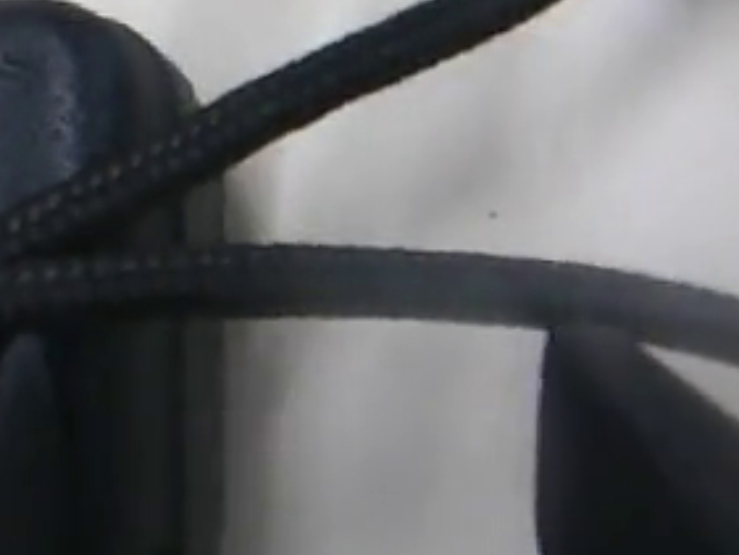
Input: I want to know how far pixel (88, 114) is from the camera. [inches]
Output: Approx. 5.3 inches.
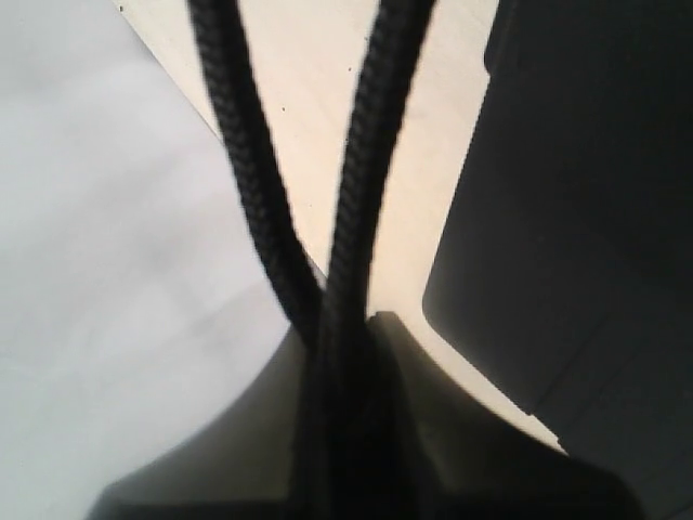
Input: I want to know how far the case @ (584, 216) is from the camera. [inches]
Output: Approx. 6.1 inches.
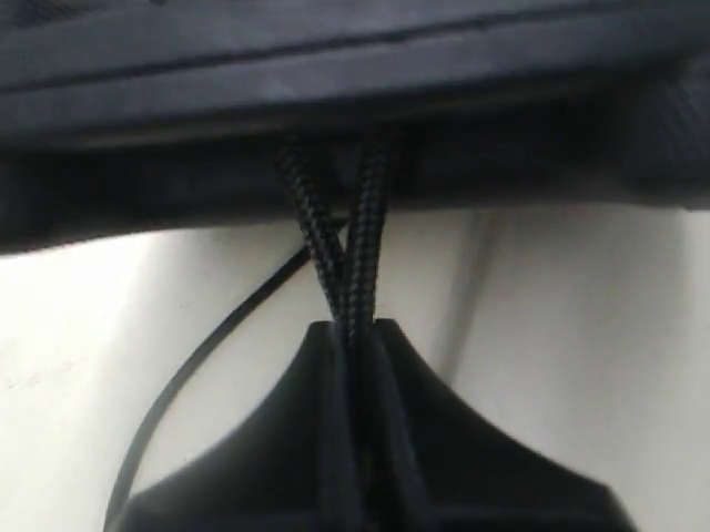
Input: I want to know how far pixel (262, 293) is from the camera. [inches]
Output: Approx. 11.3 inches.
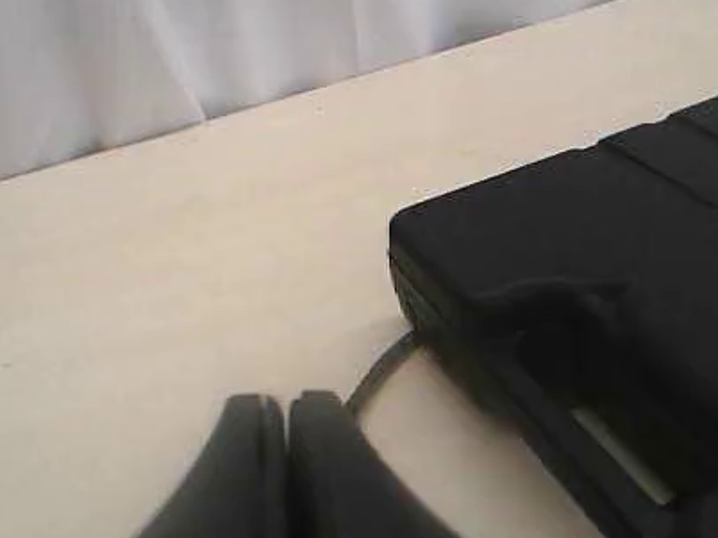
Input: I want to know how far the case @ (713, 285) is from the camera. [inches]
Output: Approx. 13.1 inches.
